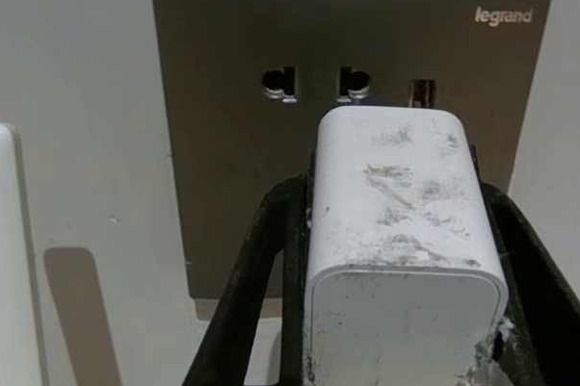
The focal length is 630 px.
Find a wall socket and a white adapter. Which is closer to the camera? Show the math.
Wall socket: at (285, 47), depth: about 13.7 cm
White adapter: at (405, 286), depth: about 9.3 cm
Depths: 9.3 < 13.7
Closer: white adapter
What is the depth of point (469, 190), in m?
0.105
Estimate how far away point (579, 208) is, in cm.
17.6
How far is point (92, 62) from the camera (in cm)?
14.5
